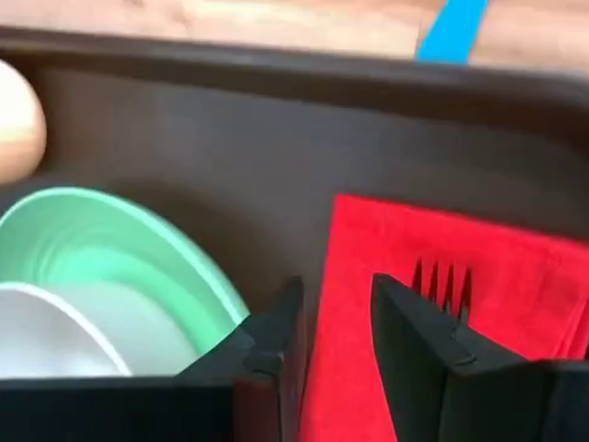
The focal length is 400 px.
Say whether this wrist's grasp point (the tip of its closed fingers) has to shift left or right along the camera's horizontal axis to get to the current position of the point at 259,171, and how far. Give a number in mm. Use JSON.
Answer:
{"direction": "left", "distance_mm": 30}

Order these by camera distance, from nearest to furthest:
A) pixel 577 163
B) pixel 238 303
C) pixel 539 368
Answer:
pixel 539 368 → pixel 577 163 → pixel 238 303

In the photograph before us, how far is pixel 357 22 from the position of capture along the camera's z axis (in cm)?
17.6

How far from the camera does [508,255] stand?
161mm

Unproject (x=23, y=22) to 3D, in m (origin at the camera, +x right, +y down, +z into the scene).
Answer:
(-0.182, -0.133, 0.267)

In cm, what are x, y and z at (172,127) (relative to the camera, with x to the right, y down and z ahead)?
(-7.1, -5.4, 23.1)

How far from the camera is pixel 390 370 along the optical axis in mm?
85

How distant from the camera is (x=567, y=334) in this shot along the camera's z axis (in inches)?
6.07

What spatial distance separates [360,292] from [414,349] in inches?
4.92

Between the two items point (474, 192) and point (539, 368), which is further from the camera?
point (474, 192)

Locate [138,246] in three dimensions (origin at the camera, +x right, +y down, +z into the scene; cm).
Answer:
(-9.8, 1.6, 24.8)

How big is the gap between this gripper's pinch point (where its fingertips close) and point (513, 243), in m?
0.09

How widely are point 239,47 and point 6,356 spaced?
249 millimetres

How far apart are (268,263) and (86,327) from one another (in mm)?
96

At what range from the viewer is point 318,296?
0.21 m

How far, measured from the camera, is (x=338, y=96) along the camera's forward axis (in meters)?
0.18

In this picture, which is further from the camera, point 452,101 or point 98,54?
point 98,54

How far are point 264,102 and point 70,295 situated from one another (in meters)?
0.15

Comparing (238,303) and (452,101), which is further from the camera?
(238,303)

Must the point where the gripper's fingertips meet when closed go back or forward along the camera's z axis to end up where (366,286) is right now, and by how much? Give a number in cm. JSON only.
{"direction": "forward", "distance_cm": 8.4}

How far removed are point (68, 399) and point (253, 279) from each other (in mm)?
197

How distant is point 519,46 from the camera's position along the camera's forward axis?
15.3cm

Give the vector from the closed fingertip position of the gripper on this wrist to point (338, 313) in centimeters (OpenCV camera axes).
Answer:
(1.1, 2.8, 9.4)

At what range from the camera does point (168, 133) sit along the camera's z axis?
0.23 metres

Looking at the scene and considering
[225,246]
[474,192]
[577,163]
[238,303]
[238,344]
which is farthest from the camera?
[225,246]

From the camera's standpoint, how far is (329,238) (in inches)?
7.76

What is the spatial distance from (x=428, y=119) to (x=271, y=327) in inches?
5.16
